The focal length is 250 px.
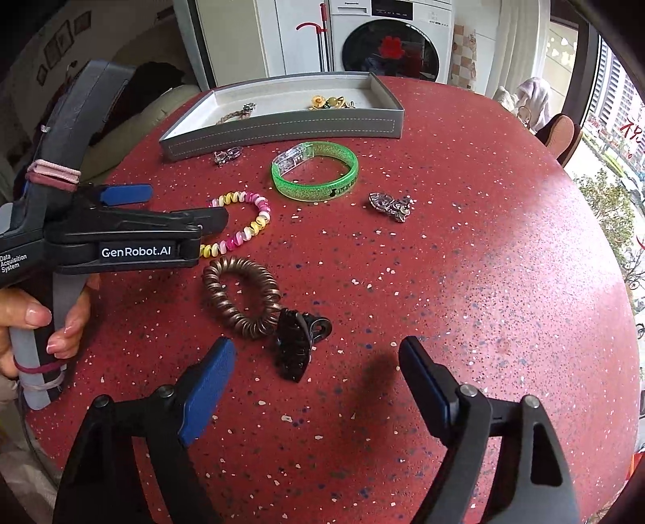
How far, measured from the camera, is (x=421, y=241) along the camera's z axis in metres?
0.163

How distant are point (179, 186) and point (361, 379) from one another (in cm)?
25.0

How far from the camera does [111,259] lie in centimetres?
8.8

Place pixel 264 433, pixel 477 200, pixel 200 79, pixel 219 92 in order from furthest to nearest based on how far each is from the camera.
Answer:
pixel 200 79 > pixel 219 92 > pixel 477 200 > pixel 264 433

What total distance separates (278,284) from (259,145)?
187 mm

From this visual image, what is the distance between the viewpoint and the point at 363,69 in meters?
0.929

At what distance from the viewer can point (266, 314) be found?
13.7cm

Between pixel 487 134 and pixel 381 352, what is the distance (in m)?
0.359

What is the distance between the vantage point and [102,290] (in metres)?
0.166

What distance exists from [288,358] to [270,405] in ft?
0.095

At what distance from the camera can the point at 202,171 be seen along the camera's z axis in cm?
23.6

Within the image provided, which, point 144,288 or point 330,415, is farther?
point 144,288

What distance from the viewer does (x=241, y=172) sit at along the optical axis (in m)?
0.224

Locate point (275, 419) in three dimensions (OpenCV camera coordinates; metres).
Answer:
(-0.021, 0.075, 0.112)

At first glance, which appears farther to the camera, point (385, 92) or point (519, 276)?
point (385, 92)

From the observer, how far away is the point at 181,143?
23.6cm

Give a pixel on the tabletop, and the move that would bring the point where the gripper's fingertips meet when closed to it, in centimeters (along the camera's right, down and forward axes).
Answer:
[483,282], offset (11.5, -3.2, 1.3)

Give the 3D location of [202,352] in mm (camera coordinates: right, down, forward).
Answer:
(-68, 47, 134)

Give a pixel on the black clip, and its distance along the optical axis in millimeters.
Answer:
[298,343], 114 millimeters
